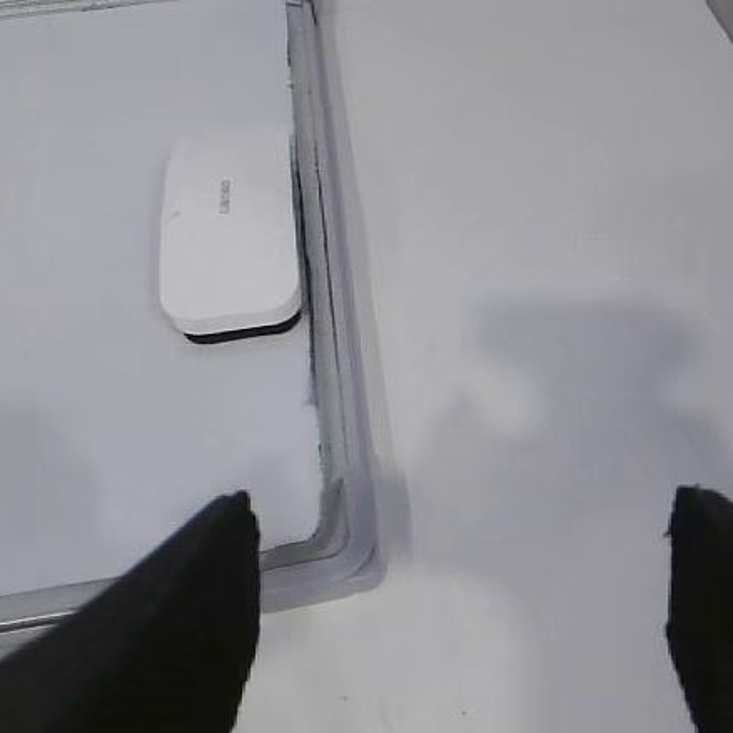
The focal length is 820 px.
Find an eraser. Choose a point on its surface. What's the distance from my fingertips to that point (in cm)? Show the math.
Where the fingertips would meet: at (460, 542), depth ~ 12.1 cm
Eraser: at (231, 229), depth ~ 38.5 cm
Forward = object depth - fingertip depth = 38.5 - 12.1 = 26.4 cm
Right of the fingertips ~ -11.0 cm
Down from the fingertips ~ -9.1 cm
Distance = sqrt(forward**2 + right**2 + down**2) = sqrt(26.4**2 + (-11.0)**2 + (-9.1)**2) = 30.0 cm
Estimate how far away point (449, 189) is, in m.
0.430
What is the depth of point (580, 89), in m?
0.478
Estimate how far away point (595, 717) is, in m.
0.278
